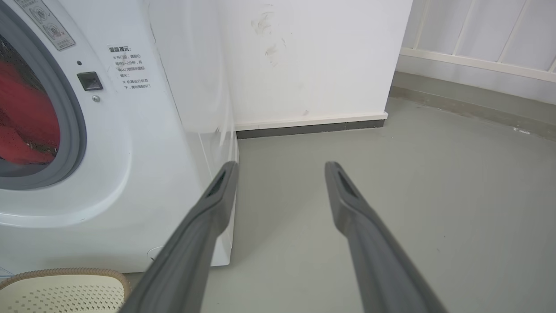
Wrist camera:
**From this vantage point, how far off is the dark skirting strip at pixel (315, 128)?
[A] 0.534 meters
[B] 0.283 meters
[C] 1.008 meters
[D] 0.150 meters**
[C] 1.008 meters

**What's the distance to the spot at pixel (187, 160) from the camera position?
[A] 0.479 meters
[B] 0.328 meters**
[B] 0.328 meters

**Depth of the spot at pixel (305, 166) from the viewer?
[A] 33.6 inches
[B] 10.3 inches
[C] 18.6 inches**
[A] 33.6 inches

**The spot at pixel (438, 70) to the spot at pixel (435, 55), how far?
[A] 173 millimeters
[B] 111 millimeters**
[B] 111 millimeters

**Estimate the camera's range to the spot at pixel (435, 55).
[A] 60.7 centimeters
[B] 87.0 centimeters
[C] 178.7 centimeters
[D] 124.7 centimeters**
[D] 124.7 centimeters

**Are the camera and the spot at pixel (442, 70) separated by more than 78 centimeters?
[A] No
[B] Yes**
[B] Yes

